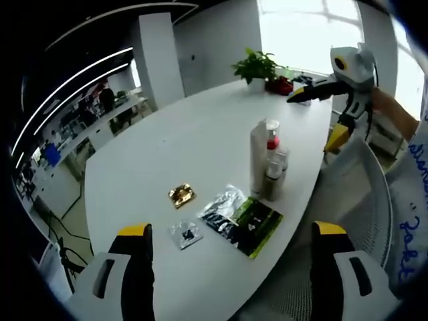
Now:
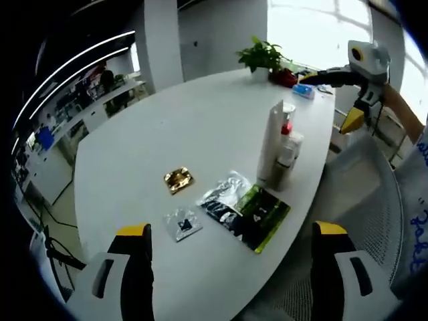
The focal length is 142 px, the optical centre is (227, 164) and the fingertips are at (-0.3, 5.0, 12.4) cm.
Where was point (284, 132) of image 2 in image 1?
[270, 147]
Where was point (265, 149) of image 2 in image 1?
[253, 165]
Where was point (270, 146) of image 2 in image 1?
[256, 162]
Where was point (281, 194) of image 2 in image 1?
[274, 204]
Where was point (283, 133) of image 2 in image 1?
[270, 148]
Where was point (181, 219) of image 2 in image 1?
[185, 230]
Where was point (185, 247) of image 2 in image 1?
[188, 255]
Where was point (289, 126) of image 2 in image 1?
[276, 140]
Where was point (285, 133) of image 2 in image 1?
[271, 148]
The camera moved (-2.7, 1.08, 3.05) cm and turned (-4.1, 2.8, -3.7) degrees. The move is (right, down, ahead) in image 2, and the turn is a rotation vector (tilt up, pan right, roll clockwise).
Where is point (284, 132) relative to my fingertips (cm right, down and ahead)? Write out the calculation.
In image 1: (270, 147)
Lens distortion: too large to triangulate
Depth by eye ≈ 23.3 cm
Right of the camera ≈ 10.2 cm
Down from the camera ≈ -5.6 cm
From the fingertips = (right, down, depth) - fingertips = (10.2, -5.6, 23.3) - (-0.3, 5.0, 12.4) = (10.5, -10.6, 10.9) cm
Between the fingers? no
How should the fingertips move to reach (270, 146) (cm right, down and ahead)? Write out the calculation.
In image 1: (256, 162)
Lens distortion: small
With the camera's turn undone = (256, 162) rotated by (4.1, -2.8, 3.7) degrees = (249, 154)
Shift in x = 249 - 270 = -21 px
Pixels from centre = 249 - 227 = 22 px
Depth = (focal length · move right - pixels from centre · move ahead) / shift = (142 · (-2.7) - 22 · 3.05) / (-21) = (-383.4 - 67.1) / (-21) = -450.5 / (-21) = 21.5 cm
Right of the camera ≈ 6.8 cm
Down from the camera ≈ -2.9 cm
From the fingertips = (right, down, depth) - fingertips = (6.8, -2.9, 21.5) - (-0.3, 5.0, 12.4) = (7.1, -7.9, 9.1) cm
Between the fingers? no
